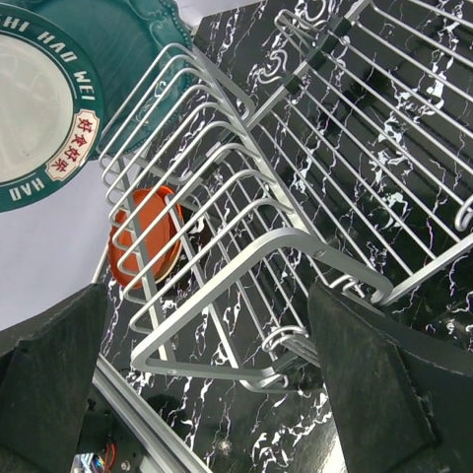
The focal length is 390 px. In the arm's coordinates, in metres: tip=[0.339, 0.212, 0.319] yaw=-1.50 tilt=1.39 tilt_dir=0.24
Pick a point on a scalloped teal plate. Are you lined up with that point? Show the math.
Scalloped teal plate: at (122, 34)
Where the gripper would land if lowered vertically: (432, 367)
Error right in the image ~ -0.131 m
Error up in the image ~ 0.295 m
Image right, in the arm's axes = (cos(yaw), sin(yaw)) = (cos(-1.50), sin(-1.50)) = (0.071, -0.997)
Image up, in the arm's axes = (-sin(yaw), cos(yaw)) = (0.997, 0.071)
Move = error right * image right + error up * image up = -0.131 * (0.071, -0.997) + 0.295 * (0.997, 0.071) = (0.285, 0.152) m
Goal = tip + move = (0.339, 0.212) + (0.285, 0.152) = (0.624, 0.364) m
Distance to move = sqrt(0.285**2 + 0.152**2) = 0.323 m
Lined up (within 0.02 m)? 0.323 >= 0.02, so no
